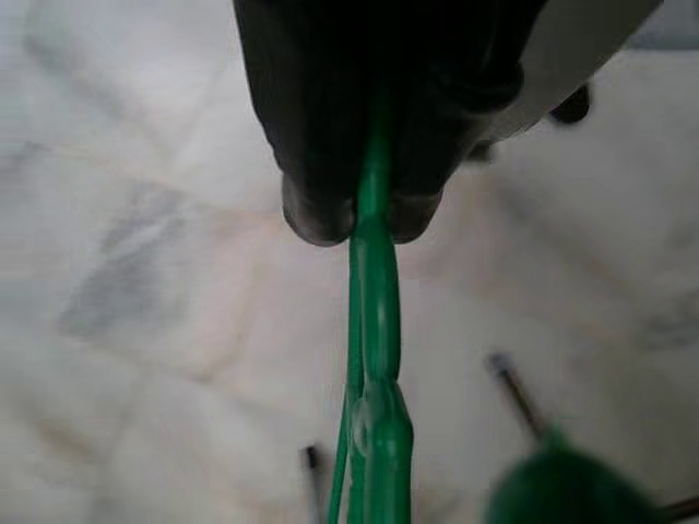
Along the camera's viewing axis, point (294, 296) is 0.59 meters out.
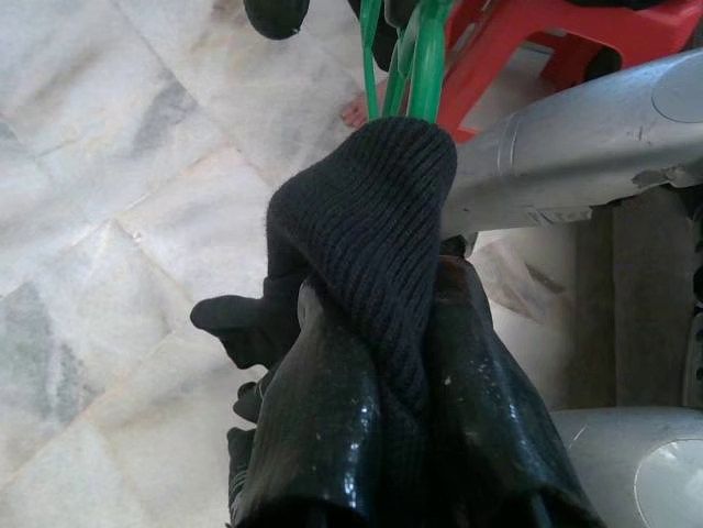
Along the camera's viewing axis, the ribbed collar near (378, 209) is 0.07 meters out.
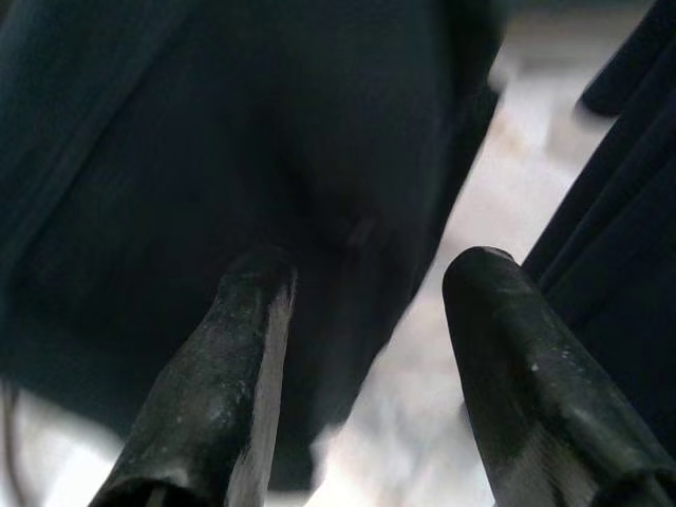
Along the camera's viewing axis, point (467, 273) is 0.09 meters out.
